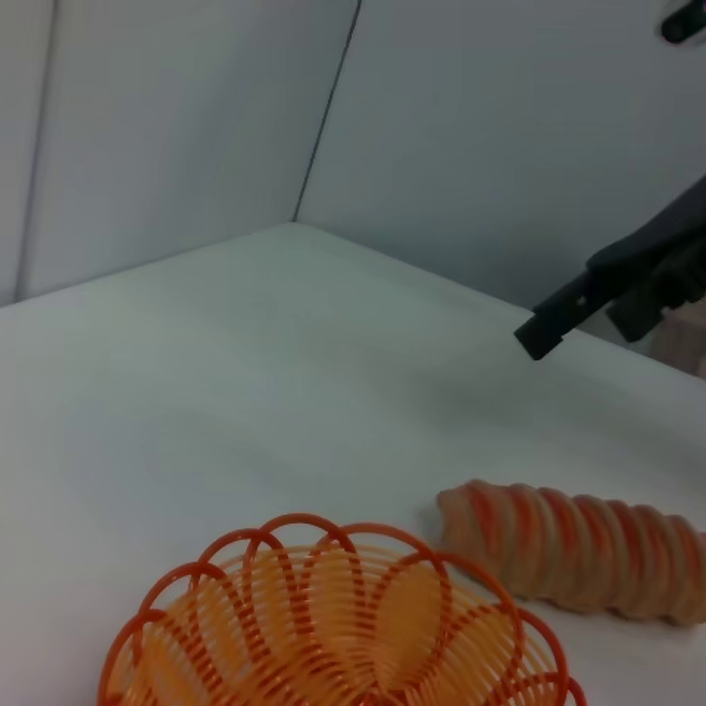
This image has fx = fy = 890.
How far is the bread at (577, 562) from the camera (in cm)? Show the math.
True span ≈ 5.1 cm
Edges: (569, 609), (589, 496)
Apparent span = √((589 − 569)² + (609 − 496)²) = 115 px
Depth = focal length × true span / apparent span = 890 × 5.1 / 115 = 39.5 cm
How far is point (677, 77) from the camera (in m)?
0.737
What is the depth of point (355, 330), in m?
0.650
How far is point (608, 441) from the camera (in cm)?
58.6
